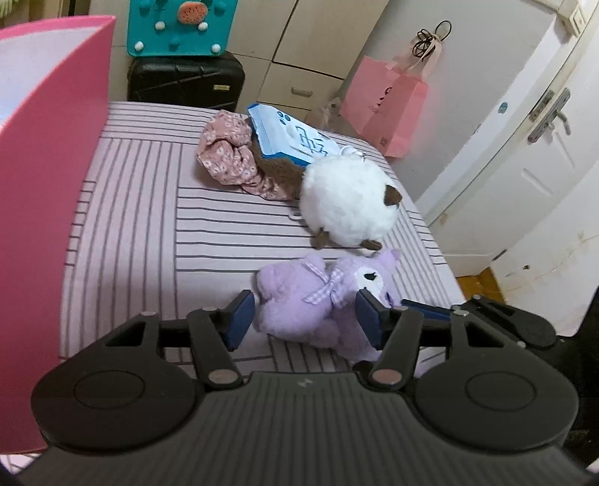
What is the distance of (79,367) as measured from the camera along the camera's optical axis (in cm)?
4.9

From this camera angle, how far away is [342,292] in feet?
0.53

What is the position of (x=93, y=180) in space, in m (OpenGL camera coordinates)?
(-0.168, 0.041, -0.176)

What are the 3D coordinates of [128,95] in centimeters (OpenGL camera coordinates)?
(-49.2, 38.3, -61.2)

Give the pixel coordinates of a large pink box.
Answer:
(41, 180)

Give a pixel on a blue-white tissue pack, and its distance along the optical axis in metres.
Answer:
(292, 137), 0.252 metres

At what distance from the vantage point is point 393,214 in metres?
0.21

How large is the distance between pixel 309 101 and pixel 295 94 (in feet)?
0.26

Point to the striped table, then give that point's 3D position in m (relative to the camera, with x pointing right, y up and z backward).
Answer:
(150,232), at (-0.107, -0.001, -0.176)

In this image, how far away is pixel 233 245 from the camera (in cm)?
20.0

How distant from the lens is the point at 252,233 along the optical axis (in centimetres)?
21.4

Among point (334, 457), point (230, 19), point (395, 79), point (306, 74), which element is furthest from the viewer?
point (306, 74)

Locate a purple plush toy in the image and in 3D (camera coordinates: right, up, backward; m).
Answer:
(322, 299), at (0.011, -0.039, -0.157)

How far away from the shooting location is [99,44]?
0.13 meters

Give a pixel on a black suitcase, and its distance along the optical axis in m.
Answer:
(187, 82), 0.663 m

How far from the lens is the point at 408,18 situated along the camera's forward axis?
758 millimetres

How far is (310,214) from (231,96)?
0.71m

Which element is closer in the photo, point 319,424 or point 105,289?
point 319,424

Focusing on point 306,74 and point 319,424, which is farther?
point 306,74

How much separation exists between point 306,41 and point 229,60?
0.34m

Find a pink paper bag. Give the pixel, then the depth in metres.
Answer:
[386,105], 0.793 metres

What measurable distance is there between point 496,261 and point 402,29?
4.371 ft

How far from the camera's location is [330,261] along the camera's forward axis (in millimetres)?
228
